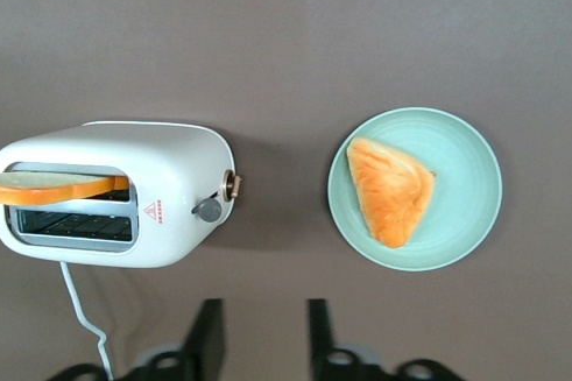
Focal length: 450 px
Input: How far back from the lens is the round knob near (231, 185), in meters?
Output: 0.541
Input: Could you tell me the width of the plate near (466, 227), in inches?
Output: 8.0
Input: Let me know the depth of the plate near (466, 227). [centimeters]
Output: 53.4
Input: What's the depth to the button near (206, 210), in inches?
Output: 17.3
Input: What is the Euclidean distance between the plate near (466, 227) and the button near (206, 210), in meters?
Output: 0.307
